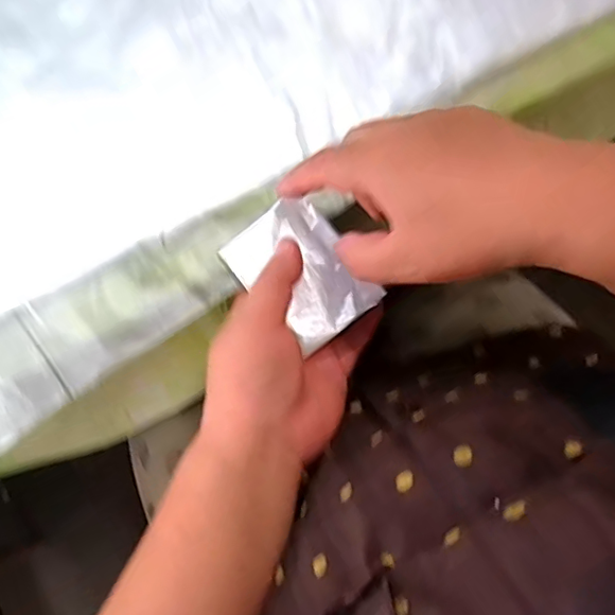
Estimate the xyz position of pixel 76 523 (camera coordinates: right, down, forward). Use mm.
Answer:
(-382, 357, 976)

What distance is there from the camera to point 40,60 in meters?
0.396

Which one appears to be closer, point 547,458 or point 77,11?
point 547,458

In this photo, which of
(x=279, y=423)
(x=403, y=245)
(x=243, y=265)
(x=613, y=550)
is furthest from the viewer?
(x=243, y=265)

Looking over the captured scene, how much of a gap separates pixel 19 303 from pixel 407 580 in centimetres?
28.4

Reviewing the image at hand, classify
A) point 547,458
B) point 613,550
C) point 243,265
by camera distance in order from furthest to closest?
point 243,265
point 547,458
point 613,550

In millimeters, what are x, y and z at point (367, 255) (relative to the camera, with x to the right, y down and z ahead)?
(30, -27, 298)

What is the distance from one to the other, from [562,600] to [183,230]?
0.935 feet

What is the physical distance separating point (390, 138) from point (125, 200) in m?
0.181

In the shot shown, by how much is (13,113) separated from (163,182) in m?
0.110

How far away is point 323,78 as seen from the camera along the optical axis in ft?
1.285

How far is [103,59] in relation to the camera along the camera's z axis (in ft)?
1.308

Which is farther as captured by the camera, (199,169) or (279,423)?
(199,169)

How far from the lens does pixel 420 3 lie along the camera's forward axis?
1.294 ft

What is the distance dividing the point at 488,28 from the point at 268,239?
198mm

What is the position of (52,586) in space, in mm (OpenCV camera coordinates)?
(-402, 440, 929)

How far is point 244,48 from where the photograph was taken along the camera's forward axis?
39.9 cm

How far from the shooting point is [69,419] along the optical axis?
1.414 ft

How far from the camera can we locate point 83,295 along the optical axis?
0.351m

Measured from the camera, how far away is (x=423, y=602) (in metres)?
0.186

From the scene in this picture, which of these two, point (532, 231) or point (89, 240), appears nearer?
point (532, 231)

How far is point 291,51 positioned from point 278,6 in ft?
0.114

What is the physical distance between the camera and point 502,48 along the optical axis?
14.84 inches
